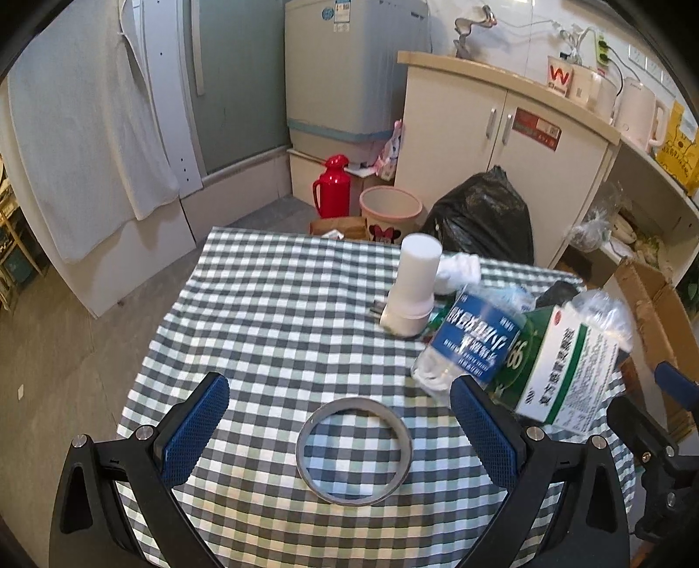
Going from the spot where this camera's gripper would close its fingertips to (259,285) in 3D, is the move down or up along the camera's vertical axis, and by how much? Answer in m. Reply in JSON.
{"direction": "up", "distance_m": 0.050}

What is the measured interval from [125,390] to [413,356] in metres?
0.986

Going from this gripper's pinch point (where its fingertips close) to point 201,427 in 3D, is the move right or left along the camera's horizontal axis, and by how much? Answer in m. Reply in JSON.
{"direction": "left", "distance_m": 0.050}

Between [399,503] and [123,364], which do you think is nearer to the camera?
[399,503]

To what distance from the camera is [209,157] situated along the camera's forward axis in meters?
0.947

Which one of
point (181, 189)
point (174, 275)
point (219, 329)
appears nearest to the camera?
point (219, 329)

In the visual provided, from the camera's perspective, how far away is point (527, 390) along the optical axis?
0.135 metres

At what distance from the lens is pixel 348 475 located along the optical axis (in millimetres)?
173

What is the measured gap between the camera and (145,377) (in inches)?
7.96

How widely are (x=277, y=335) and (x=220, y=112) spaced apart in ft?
3.576

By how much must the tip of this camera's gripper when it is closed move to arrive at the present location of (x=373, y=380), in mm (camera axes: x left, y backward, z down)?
(-29, -93, 34)

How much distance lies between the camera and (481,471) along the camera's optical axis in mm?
167

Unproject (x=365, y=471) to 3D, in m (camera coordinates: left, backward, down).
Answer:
(-0.020, -0.175, 0.130)

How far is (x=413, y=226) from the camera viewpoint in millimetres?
918

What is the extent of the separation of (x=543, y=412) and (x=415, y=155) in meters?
0.959

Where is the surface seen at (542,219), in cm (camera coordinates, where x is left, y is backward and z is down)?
(-64.4, -64.5, -25.6)

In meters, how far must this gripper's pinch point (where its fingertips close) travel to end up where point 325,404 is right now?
0.083

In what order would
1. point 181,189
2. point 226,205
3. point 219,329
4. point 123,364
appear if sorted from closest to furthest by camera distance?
point 219,329 < point 123,364 < point 181,189 < point 226,205

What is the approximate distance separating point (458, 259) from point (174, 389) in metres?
0.314

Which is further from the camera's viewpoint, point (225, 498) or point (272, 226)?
point (272, 226)

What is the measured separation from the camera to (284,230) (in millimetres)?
1197

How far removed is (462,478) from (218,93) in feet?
4.230

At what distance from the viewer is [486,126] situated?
609 mm

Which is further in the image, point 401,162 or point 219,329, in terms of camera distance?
point 401,162

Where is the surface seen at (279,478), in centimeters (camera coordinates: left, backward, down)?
(4.5, -16.9, 13.5)

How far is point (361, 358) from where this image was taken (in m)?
0.236

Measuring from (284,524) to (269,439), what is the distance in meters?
0.072
